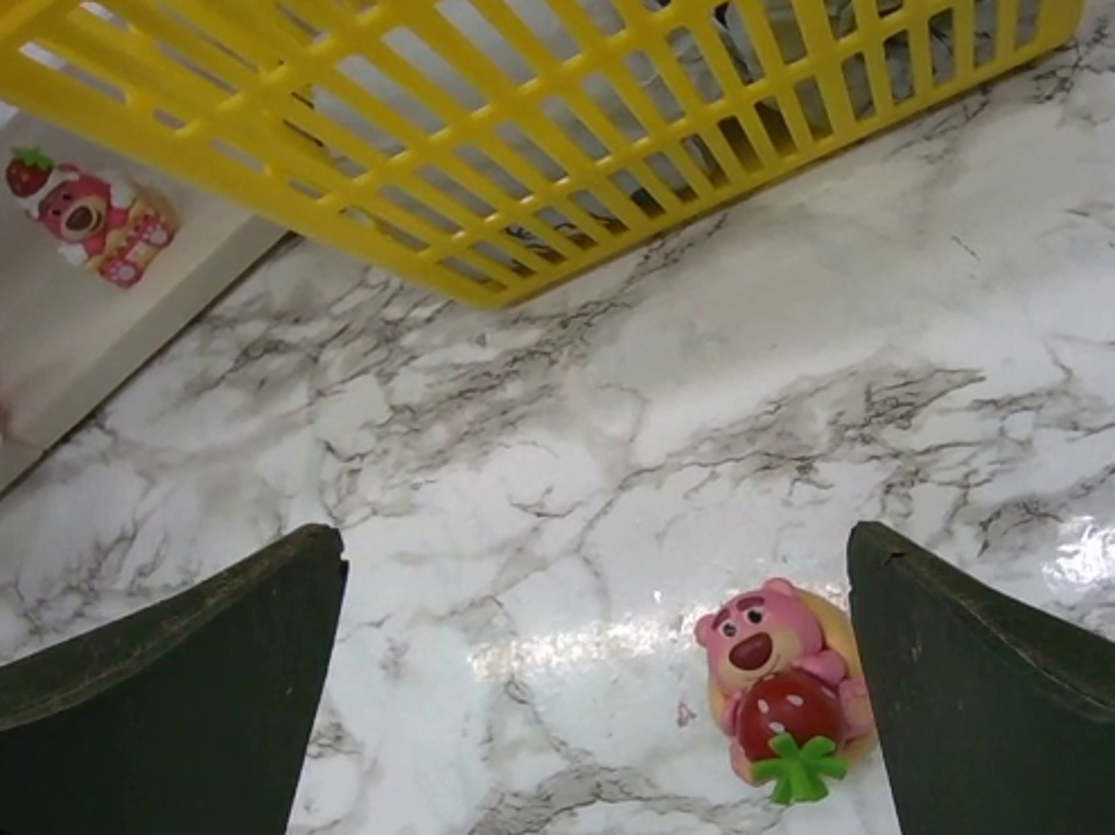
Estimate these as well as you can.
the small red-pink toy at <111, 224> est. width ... 2in
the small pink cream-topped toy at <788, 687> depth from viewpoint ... 10in
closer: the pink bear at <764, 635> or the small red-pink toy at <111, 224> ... The pink bear
